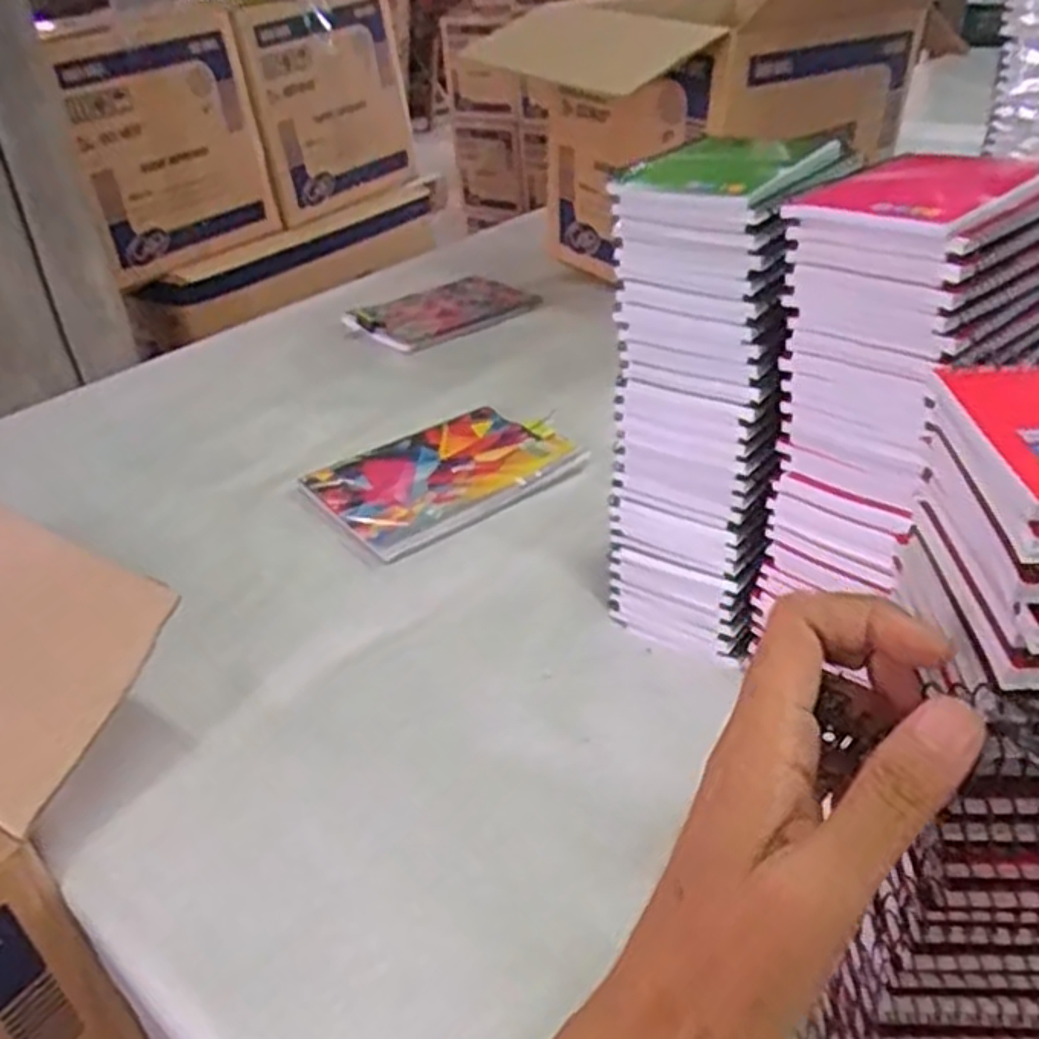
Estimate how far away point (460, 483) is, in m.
0.818
